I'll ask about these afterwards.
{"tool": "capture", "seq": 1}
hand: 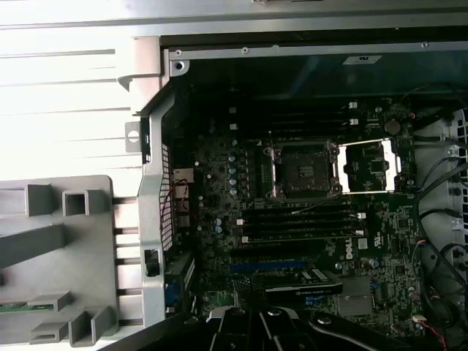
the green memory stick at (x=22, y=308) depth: 14 inches
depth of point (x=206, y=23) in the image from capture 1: 15 inches
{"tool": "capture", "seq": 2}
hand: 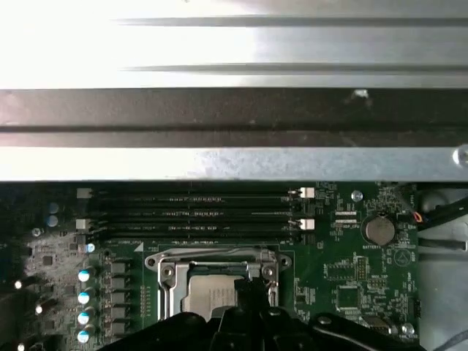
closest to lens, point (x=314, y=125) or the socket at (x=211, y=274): point (x=314, y=125)
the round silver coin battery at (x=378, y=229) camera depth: 8 inches
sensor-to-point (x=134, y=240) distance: 8 inches
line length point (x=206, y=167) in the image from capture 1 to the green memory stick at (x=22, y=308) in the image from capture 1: 11 inches
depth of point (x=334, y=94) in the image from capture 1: 14 inches
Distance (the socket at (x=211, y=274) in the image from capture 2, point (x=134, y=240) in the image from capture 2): 2 inches
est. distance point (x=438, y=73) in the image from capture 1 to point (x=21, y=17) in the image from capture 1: 20 inches
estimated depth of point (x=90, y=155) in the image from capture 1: 15 inches
